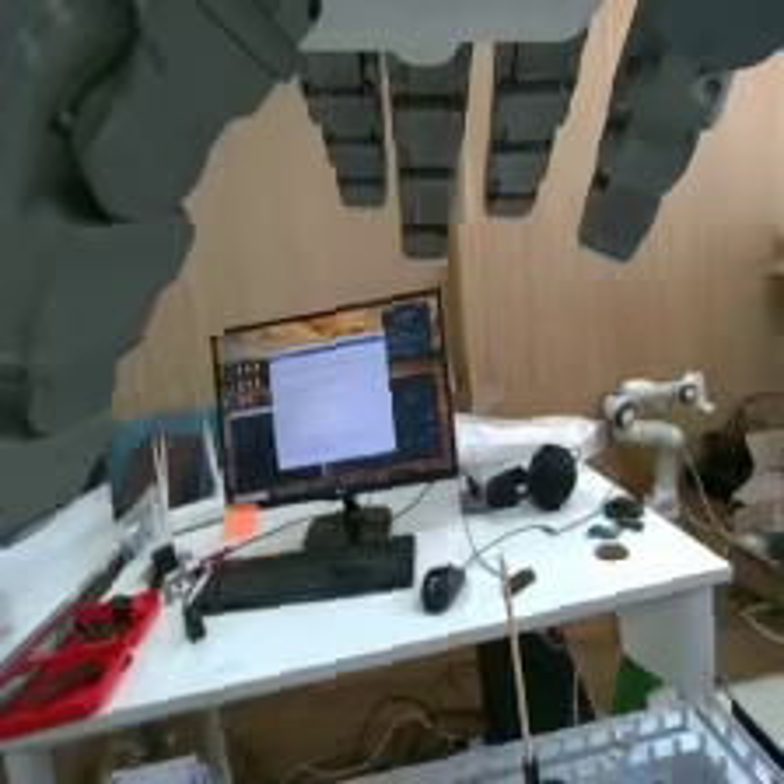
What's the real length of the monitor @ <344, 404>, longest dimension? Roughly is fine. approx. 0.51 m
